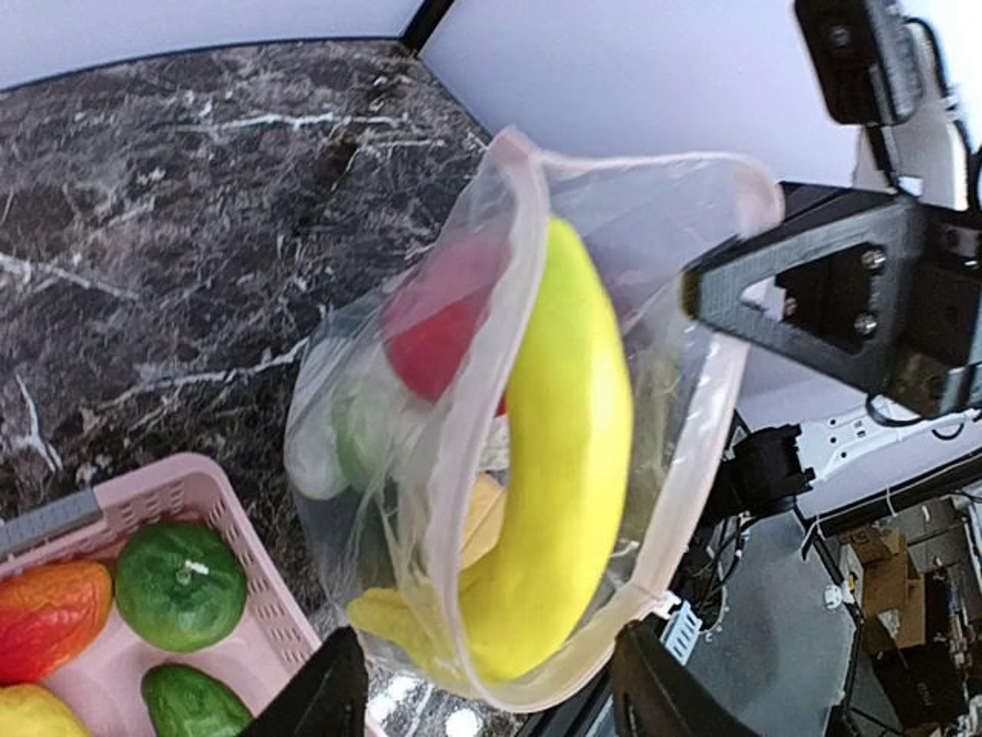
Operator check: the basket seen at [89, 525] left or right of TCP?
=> I'd say left.
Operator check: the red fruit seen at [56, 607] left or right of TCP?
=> I'd say left.
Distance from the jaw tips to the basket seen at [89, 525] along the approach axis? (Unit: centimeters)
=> 8.9 centimeters ahead.
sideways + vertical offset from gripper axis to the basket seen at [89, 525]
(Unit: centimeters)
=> Move the gripper 19.1 centimeters left and 6.3 centimeters down.
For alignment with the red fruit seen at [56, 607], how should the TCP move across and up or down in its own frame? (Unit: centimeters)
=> It's 21.0 centimeters left and 9.3 centimeters down.
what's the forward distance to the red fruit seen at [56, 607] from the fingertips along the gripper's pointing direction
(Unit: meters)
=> About 0.056 meters.
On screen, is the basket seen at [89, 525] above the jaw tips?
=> Yes.
